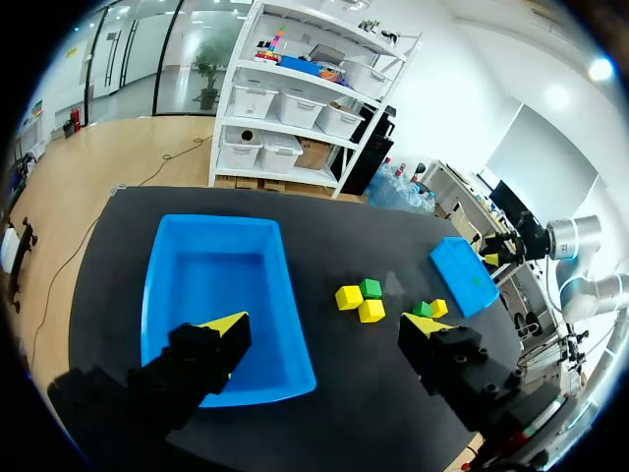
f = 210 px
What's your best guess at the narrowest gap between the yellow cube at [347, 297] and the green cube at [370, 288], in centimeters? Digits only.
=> 1.4
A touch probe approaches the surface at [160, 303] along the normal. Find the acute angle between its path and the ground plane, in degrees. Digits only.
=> 5
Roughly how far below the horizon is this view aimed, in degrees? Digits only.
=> 42
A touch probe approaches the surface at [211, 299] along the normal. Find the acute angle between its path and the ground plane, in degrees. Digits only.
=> 90
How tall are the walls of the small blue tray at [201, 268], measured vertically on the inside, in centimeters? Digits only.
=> 7.2
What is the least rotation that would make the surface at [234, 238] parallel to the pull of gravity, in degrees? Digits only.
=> 0
